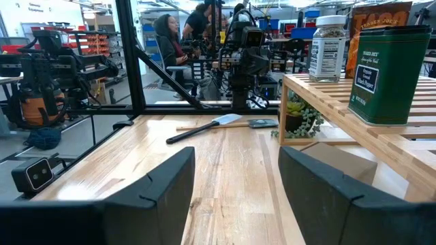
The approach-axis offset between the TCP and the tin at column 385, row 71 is 0.087 m.
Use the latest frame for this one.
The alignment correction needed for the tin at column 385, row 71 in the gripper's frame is 0.127 m to the right and 0.031 m up.
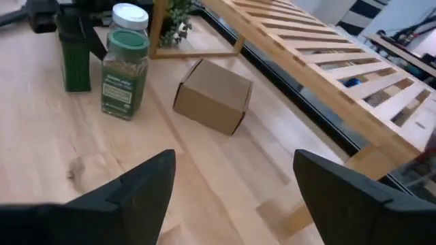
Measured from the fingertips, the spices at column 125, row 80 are 0.198 m away.
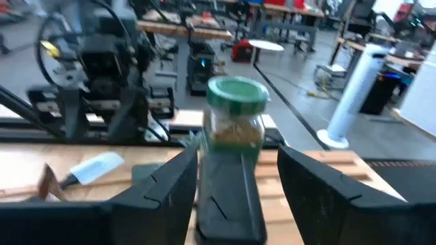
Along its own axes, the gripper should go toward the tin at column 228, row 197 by 0.005 m to the left and 0.012 m down.
